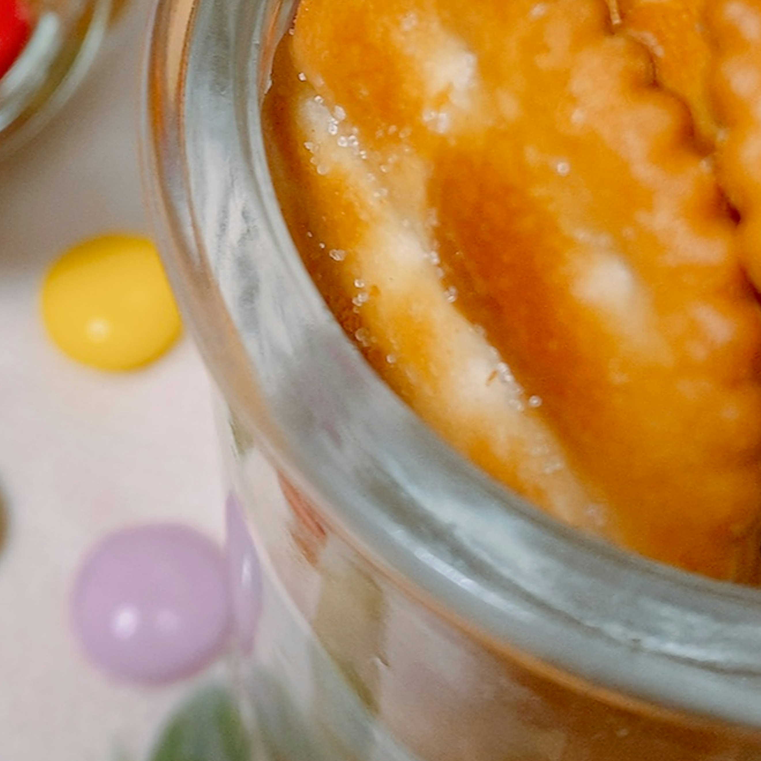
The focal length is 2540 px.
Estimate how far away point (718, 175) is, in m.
0.14
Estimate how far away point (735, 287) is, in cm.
13.3
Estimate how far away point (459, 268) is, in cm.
14.3
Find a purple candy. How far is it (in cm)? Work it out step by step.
Position in the image: (153, 602)
Edge pixels: (99, 667), (208, 536)
Size in pixels = sqrt((208 - 99)^2 + (667 - 536)^2) = 170 px
True size: about 1.3 cm
Depth = focal length * true size / size in pixels = 2540 * 1.3 / 170 = 19.4 cm
